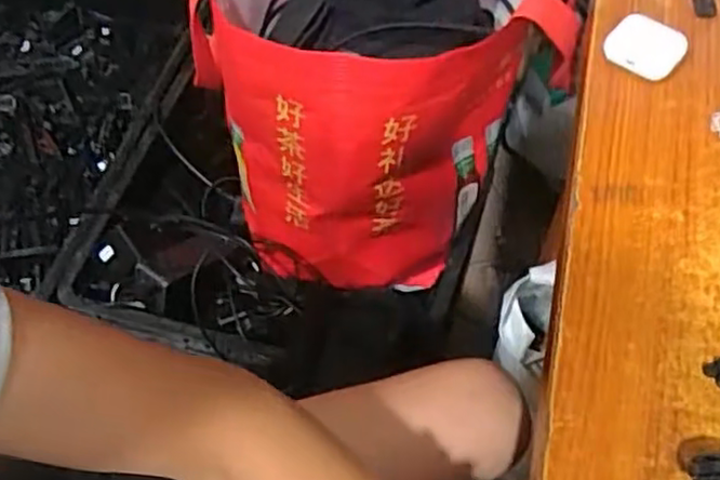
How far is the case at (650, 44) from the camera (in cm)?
49.8
